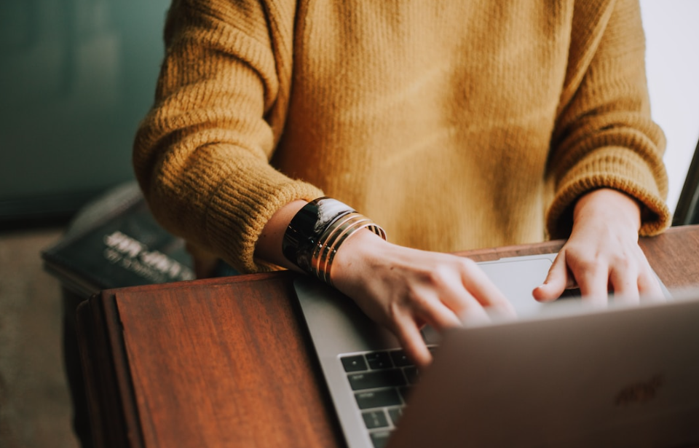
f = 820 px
In reality, between the black bangle bracelet located at (310, 229) and the keyboard key located at (376, 379), the bigger object is the black bangle bracelet.
Seen from the camera, the keyboard key located at (376, 379) lies at a depth of 56 centimeters.
The true length of the gold bangle bracelet located at (336, 242), not its pixel size, is 6 centimeters.
